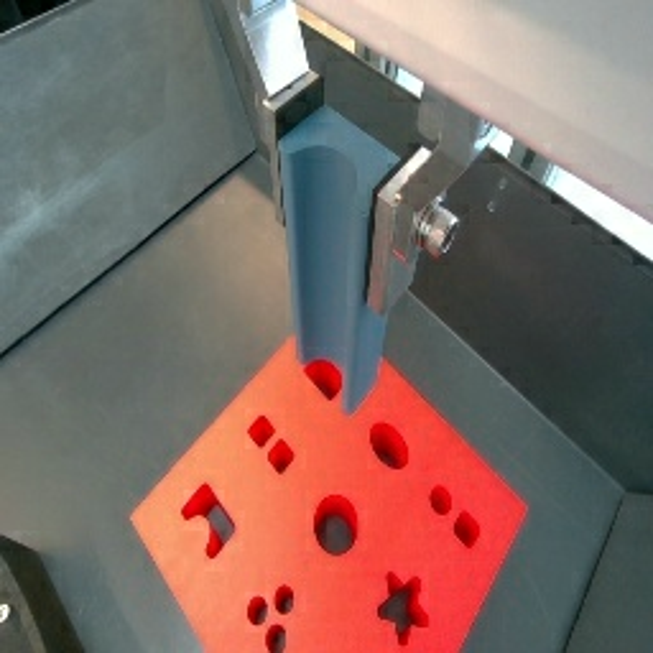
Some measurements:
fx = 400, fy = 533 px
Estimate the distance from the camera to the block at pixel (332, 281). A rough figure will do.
around 0.17 m

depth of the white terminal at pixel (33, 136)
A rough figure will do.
white terminal not visible

